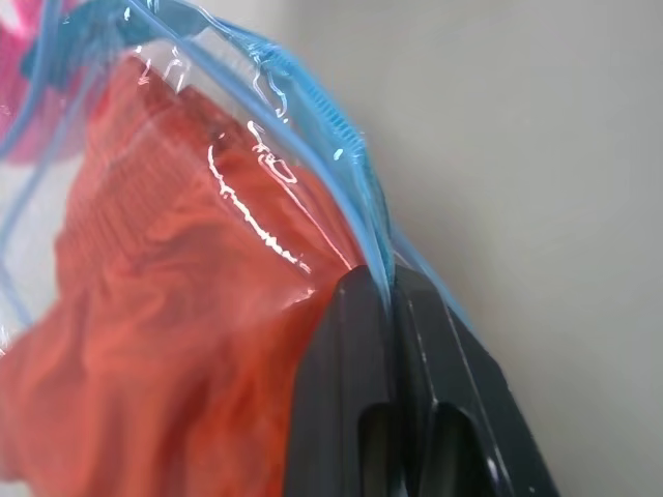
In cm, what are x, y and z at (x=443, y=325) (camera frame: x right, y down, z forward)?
(1.9, 1.3, 6.8)

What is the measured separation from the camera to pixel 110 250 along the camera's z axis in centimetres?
14.8

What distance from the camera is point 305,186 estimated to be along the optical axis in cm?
10.8

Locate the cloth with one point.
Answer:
(156, 291)

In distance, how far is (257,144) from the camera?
11.9 cm

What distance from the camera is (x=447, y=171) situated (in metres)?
0.155

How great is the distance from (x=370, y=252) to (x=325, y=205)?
0.023 m

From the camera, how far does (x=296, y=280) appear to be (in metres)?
0.107

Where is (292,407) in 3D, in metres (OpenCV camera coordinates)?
(-0.005, 0.023, 0.059)

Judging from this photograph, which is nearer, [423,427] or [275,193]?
[423,427]

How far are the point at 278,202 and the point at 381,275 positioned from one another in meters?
0.043

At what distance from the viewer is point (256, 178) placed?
11.7 centimetres

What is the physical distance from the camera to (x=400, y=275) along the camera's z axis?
8.1 cm

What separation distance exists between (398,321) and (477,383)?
16 millimetres

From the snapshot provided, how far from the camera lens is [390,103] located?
0.177 meters
